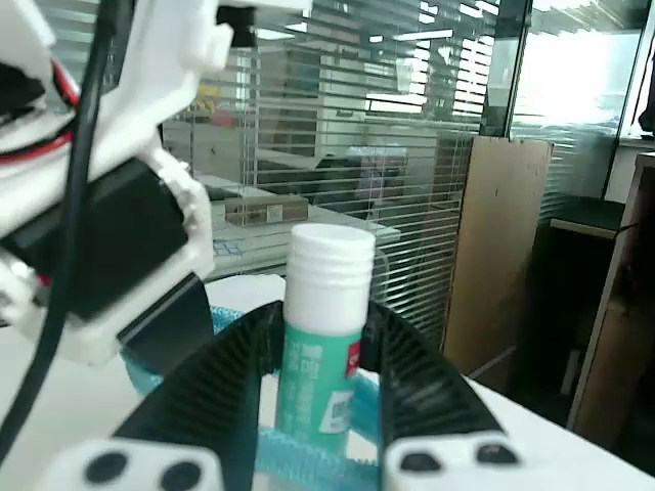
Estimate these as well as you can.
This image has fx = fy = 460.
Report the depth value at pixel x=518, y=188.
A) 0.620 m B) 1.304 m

B

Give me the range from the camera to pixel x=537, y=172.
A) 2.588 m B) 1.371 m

B

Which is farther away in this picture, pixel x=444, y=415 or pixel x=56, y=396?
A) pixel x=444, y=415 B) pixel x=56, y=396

B

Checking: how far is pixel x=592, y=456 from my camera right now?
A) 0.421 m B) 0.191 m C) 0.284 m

A

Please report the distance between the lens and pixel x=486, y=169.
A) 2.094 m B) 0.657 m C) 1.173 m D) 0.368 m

C

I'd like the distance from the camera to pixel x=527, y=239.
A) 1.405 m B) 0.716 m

A

